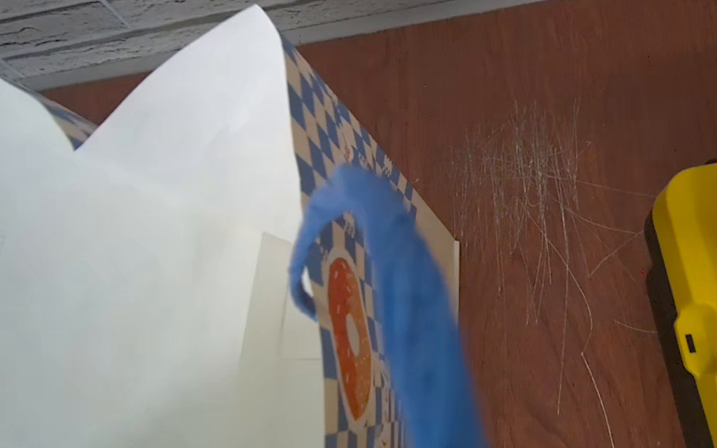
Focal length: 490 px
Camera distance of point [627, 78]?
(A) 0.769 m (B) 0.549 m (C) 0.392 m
(C)
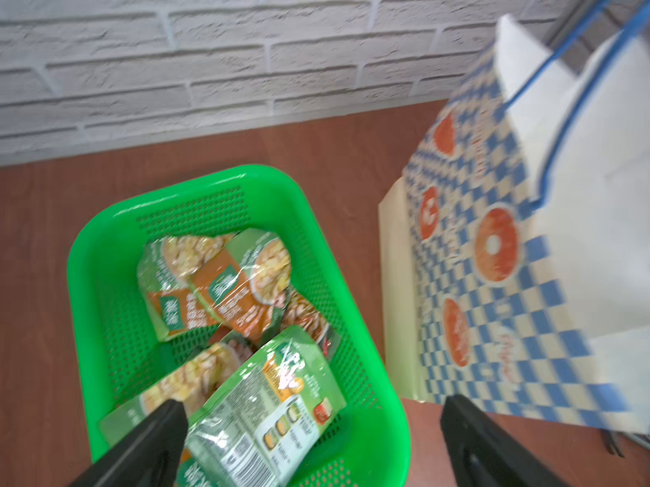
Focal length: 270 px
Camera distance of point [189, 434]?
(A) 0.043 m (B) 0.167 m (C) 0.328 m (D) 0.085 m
(D)
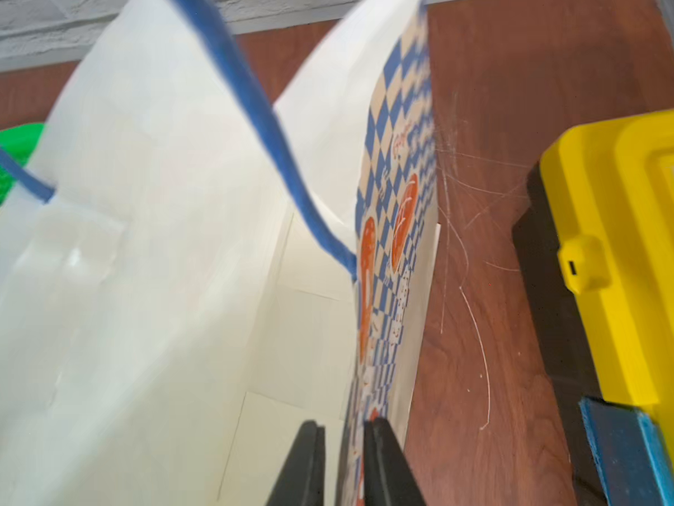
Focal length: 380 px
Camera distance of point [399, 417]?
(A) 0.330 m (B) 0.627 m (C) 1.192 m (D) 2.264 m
(A)
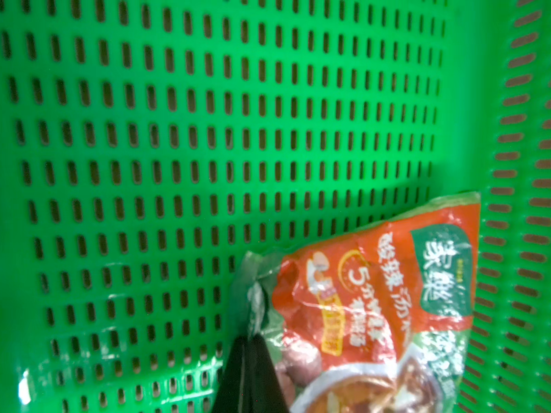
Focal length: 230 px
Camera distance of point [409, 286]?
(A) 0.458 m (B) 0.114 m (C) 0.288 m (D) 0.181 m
(B)
